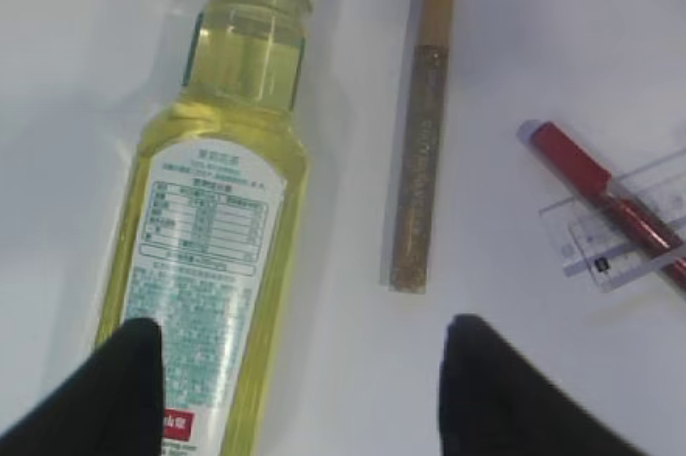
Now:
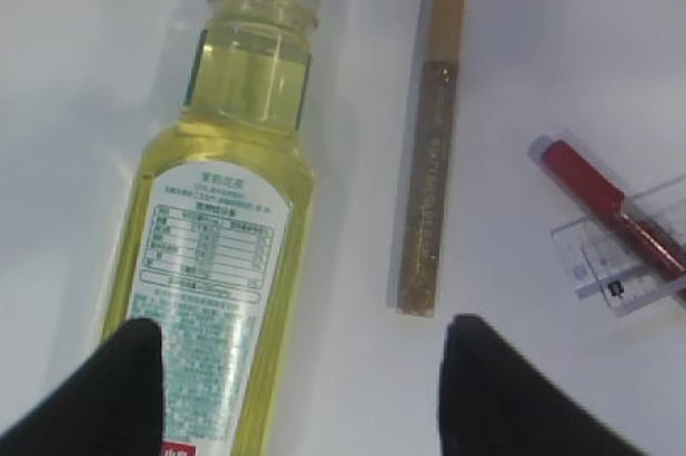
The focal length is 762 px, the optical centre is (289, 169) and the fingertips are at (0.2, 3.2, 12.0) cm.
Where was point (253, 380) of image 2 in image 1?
[249, 352]
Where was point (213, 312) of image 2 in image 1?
[210, 284]
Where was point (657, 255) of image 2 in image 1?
[642, 232]
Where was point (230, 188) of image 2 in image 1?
[226, 165]
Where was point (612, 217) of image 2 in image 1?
[598, 197]
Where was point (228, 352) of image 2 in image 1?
[225, 323]
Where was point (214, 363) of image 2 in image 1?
[212, 333]
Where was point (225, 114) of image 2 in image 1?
[222, 94]
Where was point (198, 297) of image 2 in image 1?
[195, 269]
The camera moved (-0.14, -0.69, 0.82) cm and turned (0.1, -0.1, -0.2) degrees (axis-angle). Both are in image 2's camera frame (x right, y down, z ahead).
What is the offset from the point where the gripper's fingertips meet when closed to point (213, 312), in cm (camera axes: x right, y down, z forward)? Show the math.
Match in image 1: (210, 284)
Lens distortion: small
With the camera's turn undone = (210, 284) rotated by (-0.1, 0.1, 0.2) degrees = (211, 285)
Shift in y = 285 - 312 = -27 px
Pixels from centre = 285 - 169 = 116 px
Depth = (focal length × move down - pixels from centre × move ahead) / shift = (762 × (-0.69) - 116 × 0.82) / (-27) = (-525.78 - 95.12) / (-27) = -620.9 / (-27) = 23.0 cm
Right of the camera = (x - centre x) × depth / focal length = (213 - 289) × 23.0 / 762 = -2.3 cm
Down from the camera = (y - centre y) × depth / focal length = (312 - 169) × 23.0 / 762 = 4.3 cm
Offset = (right, down, depth) - fingertips = (-2.3, 4.3, 23.0) - (0.2, 3.2, 12.0) = (-2.5, 1.1, 11.0) cm
Would the fingertips close on that exact spot? no
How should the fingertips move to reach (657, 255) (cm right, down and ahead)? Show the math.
Match in image 1: (642, 232)
Lens distortion: small
With the camera's turn undone = (642, 232) rotated by (-0.1, 0.1, 0.2) degrees = (643, 235)
Shift in y = 235 - 255 = -20 px
Pixels from centre = 235 - 169 = 66 px
Depth = (focal length × move down - pixels from centre × move ahead) / shift = (762 × (-0.69) - 66 × 0.82) / (-20) = (-525.78 - 54.12) / (-20) = -579.9 / (-20) = 29.0 cm
Right of the camera ≈ 13.8 cm
Down from the camera ≈ 3.2 cm
Offset = (right, down, depth) - fingertips = (13.8, 3.2, 29.0) - (0.2, 3.2, 12.0) = (13.6, 0.0, 17.0) cm
Would the fingertips close on that exact spot? no
